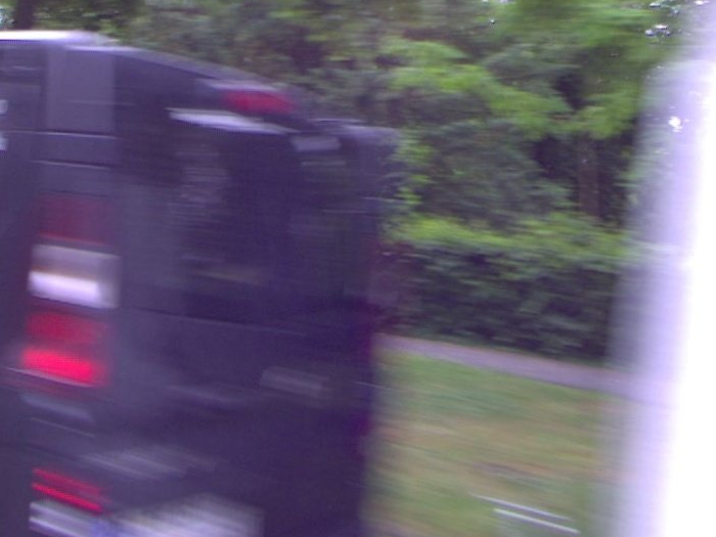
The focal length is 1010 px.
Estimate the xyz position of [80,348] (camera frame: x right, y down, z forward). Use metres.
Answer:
(-0.70, 0.19, 2.52)

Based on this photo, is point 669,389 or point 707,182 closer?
point 669,389

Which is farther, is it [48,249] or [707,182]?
[48,249]

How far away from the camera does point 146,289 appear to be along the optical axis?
260 cm

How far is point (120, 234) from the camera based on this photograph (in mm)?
2603

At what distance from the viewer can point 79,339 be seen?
2.56m

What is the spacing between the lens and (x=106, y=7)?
11558 mm

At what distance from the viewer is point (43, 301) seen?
246 cm

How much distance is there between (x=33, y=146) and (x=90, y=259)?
1.01 feet

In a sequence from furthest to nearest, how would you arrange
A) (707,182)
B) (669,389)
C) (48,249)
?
(48,249) > (707,182) > (669,389)

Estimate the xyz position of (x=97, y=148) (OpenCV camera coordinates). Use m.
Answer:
(-0.65, -0.29, 2.50)

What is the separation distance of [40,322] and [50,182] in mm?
335

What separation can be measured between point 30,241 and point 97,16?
10.3 metres

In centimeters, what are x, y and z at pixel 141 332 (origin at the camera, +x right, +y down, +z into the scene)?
(-57, 16, 262)

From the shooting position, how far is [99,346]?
2.60m

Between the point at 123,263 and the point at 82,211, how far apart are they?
0.28 m

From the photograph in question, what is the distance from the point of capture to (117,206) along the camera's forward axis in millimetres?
2619

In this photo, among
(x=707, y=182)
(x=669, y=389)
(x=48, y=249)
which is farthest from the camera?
(x=48, y=249)

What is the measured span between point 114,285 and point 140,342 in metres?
0.19

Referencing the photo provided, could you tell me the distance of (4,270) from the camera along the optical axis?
2.49 meters

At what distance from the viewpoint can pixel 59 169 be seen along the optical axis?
8.14 ft

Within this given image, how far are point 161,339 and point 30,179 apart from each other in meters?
0.52
